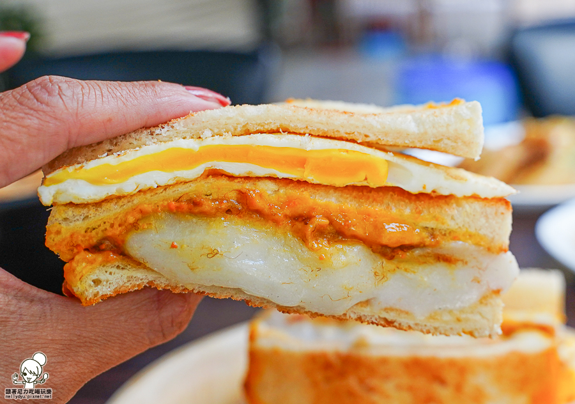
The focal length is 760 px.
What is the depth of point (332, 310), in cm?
18.9
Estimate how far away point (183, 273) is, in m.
0.19
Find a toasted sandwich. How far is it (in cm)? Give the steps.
Pixel: (291, 215)
Edges: (42, 200), (510, 227)
Size in the image = sqrt((510 - 42)^2 + (227 - 200)^2) = 469 px
Physical size: about 11.5 cm
Depth = focal length * physical size / size in the image = 760 * 11.5 / 469 = 18.6 cm
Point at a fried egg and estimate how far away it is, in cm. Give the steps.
Pixel: (259, 162)
Edges: (45, 178), (511, 188)
Size in the image = sqrt((511 - 45)^2 + (188 - 178)^2) = 466 px
Physical size: about 11.2 cm
Depth = focal length * physical size / size in the image = 760 * 11.2 / 466 = 18.3 cm
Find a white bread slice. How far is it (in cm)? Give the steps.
Pixel: (276, 191)
Edges: (52, 210), (509, 210)
Size in the image = 509 - 52 = 457 px
Physical size: about 11.3 cm
Depth = focal length * physical size / size in the image = 760 * 11.3 / 457 = 18.8 cm
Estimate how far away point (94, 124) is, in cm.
17.4
